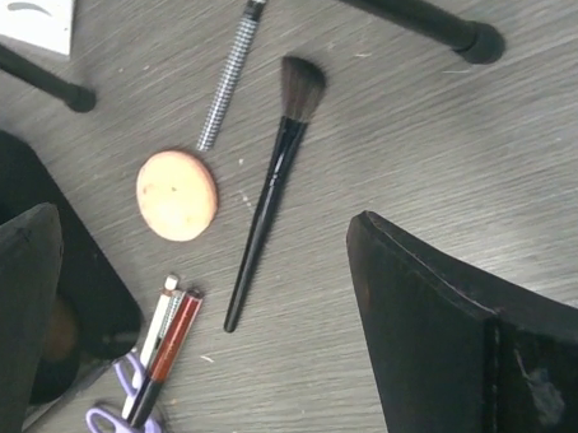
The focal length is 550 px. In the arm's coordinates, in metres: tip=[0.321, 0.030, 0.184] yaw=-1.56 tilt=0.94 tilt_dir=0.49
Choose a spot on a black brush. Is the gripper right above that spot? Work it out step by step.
Black brush: pixel (301, 75)
Where the gripper would land: (376, 168)
Offset right in the image ≈ -0.038 m
Offset up in the image ≈ 0.049 m
Image right, in the arm's axes = (cos(yaw), sin(yaw)) = (cos(-1.56), sin(-1.56)) = (0.011, -1.000)
Image up, in the arm's axes = (-sin(yaw), cos(yaw)) = (1.000, 0.011)
Move = offset right × image right + offset up × image up = -0.038 × (0.011, -1.000) + 0.049 × (1.000, 0.011) = (0.049, 0.039) m
Target = tip + move = (0.321, 0.030) + (0.049, 0.039) = (0.370, 0.069) m
Distance to move = √(0.049² + 0.039²) = 0.063 m
Lined up (within 0.02 m)? 0.063 ≥ 0.02, so no
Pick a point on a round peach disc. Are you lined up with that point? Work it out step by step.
Round peach disc: pixel (177, 190)
Where the gripper would land: (376, 168)
Offset right in the image ≈ -0.121 m
Offset up in the image ≈ -0.020 m
Image right, in the arm's axes = (cos(yaw), sin(yaw)) = (cos(-1.56), sin(-1.56)) = (0.011, -1.000)
Image up, in the arm's axes = (-sin(yaw), cos(yaw)) = (1.000, 0.011)
Move = offset right × image right + offset up × image up = -0.121 × (0.011, -1.000) + (-0.020) × (1.000, 0.011) = (-0.021, 0.121) m
Target = tip + move = (0.321, 0.030) + (-0.021, 0.121) = (0.300, 0.151) m
Distance to move = √((-0.021)² + 0.121²) = 0.123 m
Lined up (within 0.02 m)? 0.123 ≥ 0.02, so no
